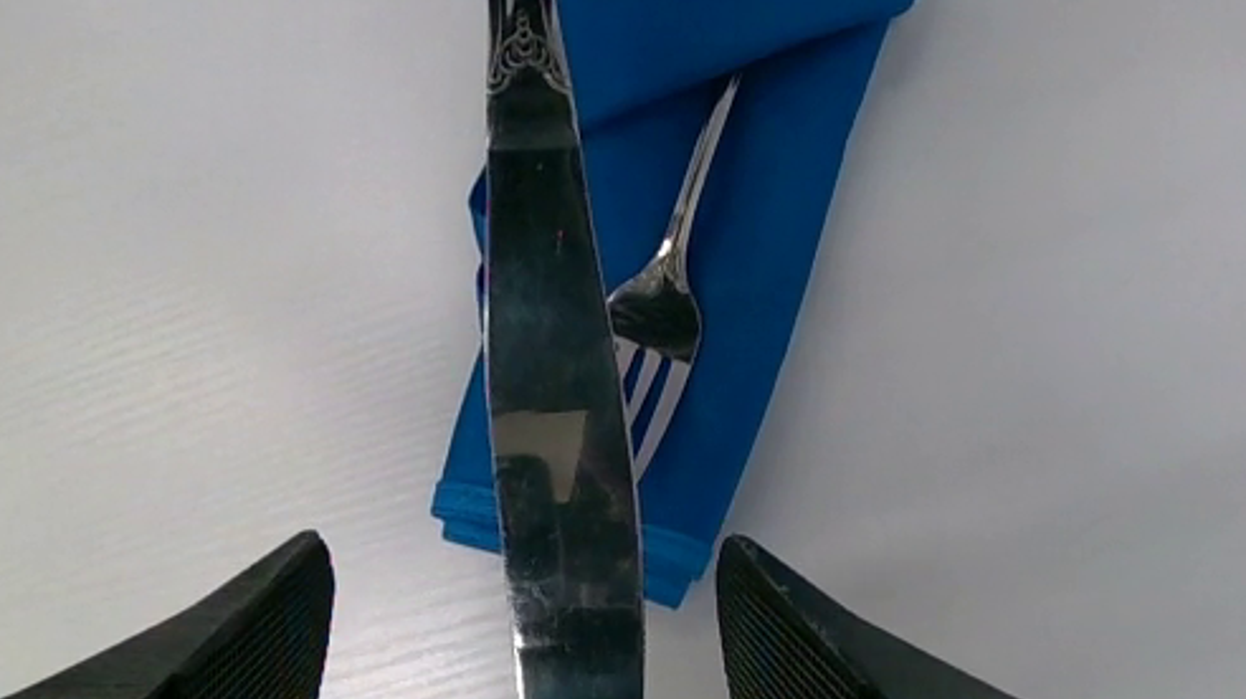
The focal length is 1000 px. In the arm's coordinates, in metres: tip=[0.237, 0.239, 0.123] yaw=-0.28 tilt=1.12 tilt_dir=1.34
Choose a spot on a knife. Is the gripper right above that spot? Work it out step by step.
Knife: at (560, 495)
Where the gripper would land: (517, 561)
Error right in the picture: about 0.008 m
Error up in the picture: about 0.009 m
Picture right, in the arm's axes = (cos(yaw), sin(yaw)) = (cos(-0.28), sin(-0.28)) = (0.961, -0.276)
Picture up, in the arm's axes = (-sin(yaw), cos(yaw)) = (0.276, 0.961)
Move = error right * picture right + error up * picture up = 0.008 * (0.961, -0.276) + 0.009 * (0.276, 0.961) = (0.010, 0.006) m
New position = tip + move = (0.237, 0.239) + (0.010, 0.006) = (0.247, 0.245) m
Length of the move = sqrt(0.010^2 + 0.006^2) = 0.012 m
Lined up (within 0.02 m)? 0.012 < 0.02, so yes
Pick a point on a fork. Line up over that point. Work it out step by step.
Fork: at (662, 312)
Where the gripper would land: (517, 561)
Error right in the picture: about 0.027 m
Error up in the picture: about 0.074 m
Picture right, in the arm's axes = (cos(yaw), sin(yaw)) = (cos(-0.28), sin(-0.28)) = (0.961, -0.276)
Picture up, in the arm's axes = (-sin(yaw), cos(yaw)) = (0.276, 0.961)
Move = error right * picture right + error up * picture up = 0.027 * (0.961, -0.276) + 0.074 * (0.276, 0.961) = (0.046, 0.064) m
New position = tip + move = (0.237, 0.239) + (0.046, 0.064) = (0.283, 0.303) m
Length of the move = sqrt(0.046^2 + 0.064^2) = 0.079 m
Lined up before moving (within 0.02 m)? 0.079 >= 0.02, so no
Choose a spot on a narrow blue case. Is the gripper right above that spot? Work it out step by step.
Narrow blue case: at (763, 39)
Where the gripper would land: (517, 561)
Error right in the picture: about 0.053 m
Error up in the picture: about 0.144 m
Picture right, in the arm's axes = (cos(yaw), sin(yaw)) = (cos(-0.28), sin(-0.28)) = (0.961, -0.276)
Picture up, in the arm's axes = (-sin(yaw), cos(yaw)) = (0.276, 0.961)
Move = error right * picture right + error up * picture up = 0.053 * (0.961, -0.276) + 0.144 * (0.276, 0.961) = (0.091, 0.124) m
New position = tip + move = (0.237, 0.239) + (0.091, 0.124) = (0.328, 0.363) m
Length of the move = sqrt(0.091^2 + 0.124^2) = 0.154 m
Lined up (within 0.02 m)? 0.154 >= 0.02, so no
